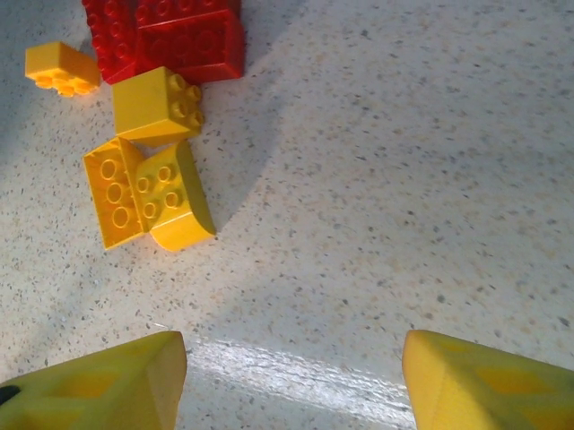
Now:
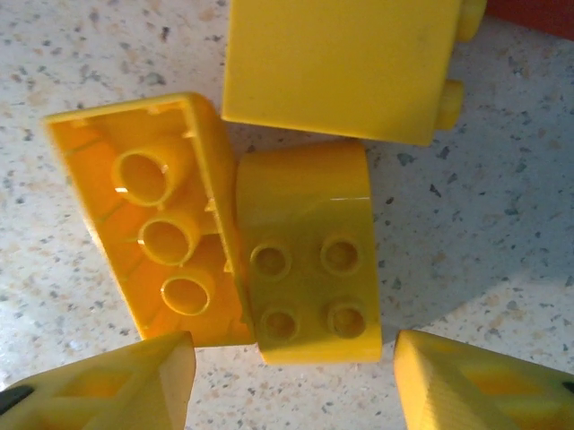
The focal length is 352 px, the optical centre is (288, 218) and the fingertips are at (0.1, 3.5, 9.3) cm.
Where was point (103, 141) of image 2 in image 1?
[98, 159]
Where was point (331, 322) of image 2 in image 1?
[164, 200]
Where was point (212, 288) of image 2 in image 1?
[129, 211]
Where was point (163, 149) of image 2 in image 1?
[114, 157]
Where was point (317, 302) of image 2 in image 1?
[160, 196]
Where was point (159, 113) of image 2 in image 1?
[112, 144]
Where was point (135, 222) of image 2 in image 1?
[106, 190]
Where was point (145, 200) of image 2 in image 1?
[108, 177]
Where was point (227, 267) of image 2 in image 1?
[131, 195]
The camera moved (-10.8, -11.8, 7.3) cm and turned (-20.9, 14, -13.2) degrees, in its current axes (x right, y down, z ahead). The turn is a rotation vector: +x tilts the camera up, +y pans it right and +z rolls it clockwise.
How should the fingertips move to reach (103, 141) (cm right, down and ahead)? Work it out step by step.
Same point in image 1: (98, 159)
Lens distortion: small
Corrected for the turn = (98, 159) rotated by (20.9, -14, 13.2) degrees = (-42, -95)
Disparity in y = -95 - 141 = -236 px
Pixels from centre = -95 - 218 = -313 px
Depth = (focal length × move down - pixels from centre × move ahead) / disparity = (352 × (-11.8) - (-313) × 7.3) / (-236) = (-4153.6 - (-2284.9)) / (-236) = -1868.7 / (-236) = 7.9 cm
Right of the camera = (x - centre x) × depth / focal length = (103 - 288) × 7.9 / 352 = -4.2 cm
Down from the camera = (y - centre y) × depth / focal length = (141 - 218) × 7.9 / 352 = -1.7 cm
From the fingertips = (right, down, depth) - fingertips = (-4.2, -1.7, 7.9) - (0.1, 3.5, 9.3) = (-4.3, -5.2, -1.4) cm
Would closing now pinch that exact spot? no
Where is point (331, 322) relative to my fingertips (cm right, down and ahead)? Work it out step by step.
Same point in image 1: (164, 200)
Lens distortion: small
Corrected for the turn = (164, 200) rotated by (20.9, -14, 13.2) degrees = (60, 2)
Disparity in y = 2 - 322 = -320 px
Pixels from centre = 2 - 218 = -216 px
Depth = (focal length × move down - pixels from centre × move ahead) / disparity = (352 × (-11.8) - (-216) × 7.3) / (-320) = (-4153.6 - (-1576.8)) / (-320) = -2576.8 / (-320) = 8.1 cm
Right of the camera = (x - centre x) × depth / focal length = (331 - 288) × 8.1 / 352 = 1.0 cm
Down from the camera = (y - centre y) × depth / focal length = (322 - 218) × 8.1 / 352 = 2.4 cm
From the fingertips = (right, down, depth) - fingertips = (1.0, 2.4, 8.1) - (0.1, 3.5, 9.3) = (0.9, -1.1, -1.2) cm
Would closing now pinch that exact spot? maybe
